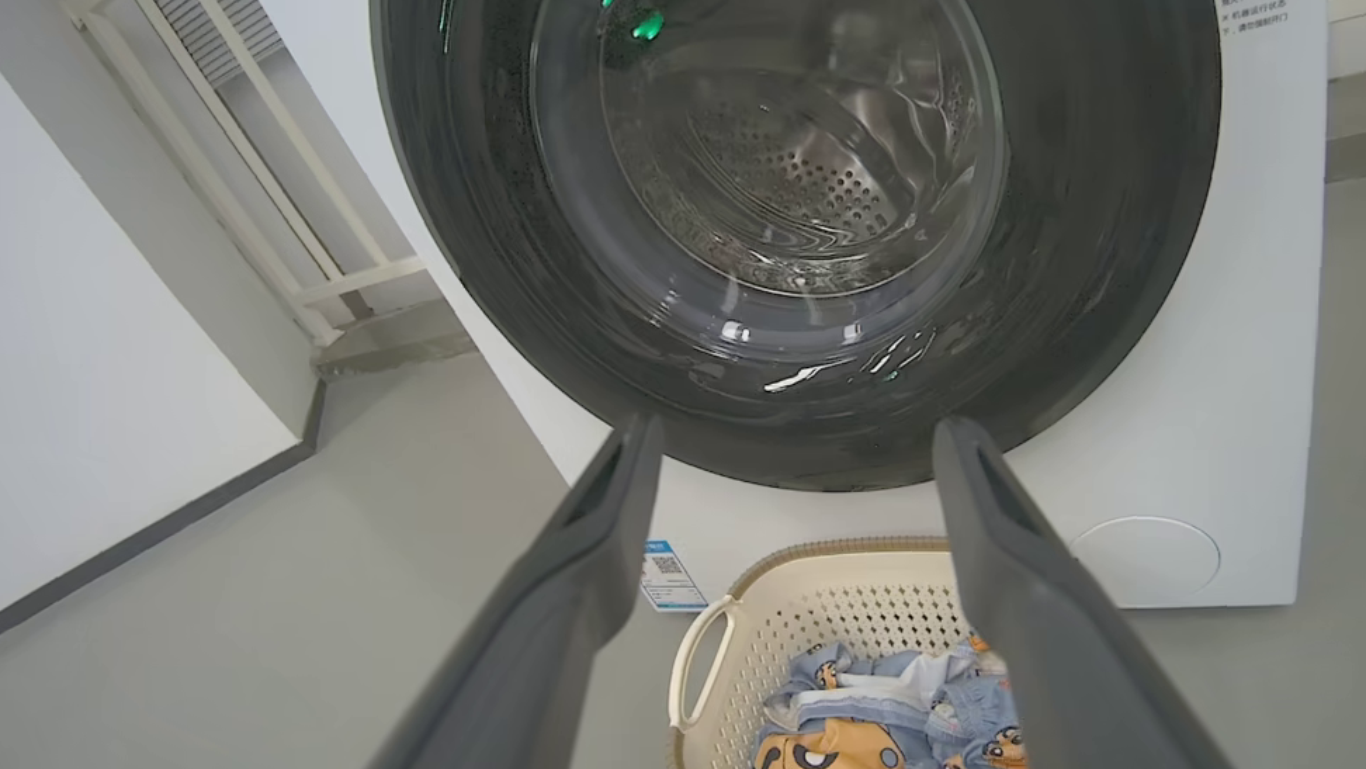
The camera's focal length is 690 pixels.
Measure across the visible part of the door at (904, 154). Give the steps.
True size ≈ 46.5 cm
Opposite edges: (397, 154), (1214, 154)
Apparent size = 1214 - 397 = 817 px
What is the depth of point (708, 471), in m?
0.585
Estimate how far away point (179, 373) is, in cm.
131.0
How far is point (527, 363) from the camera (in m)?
0.570
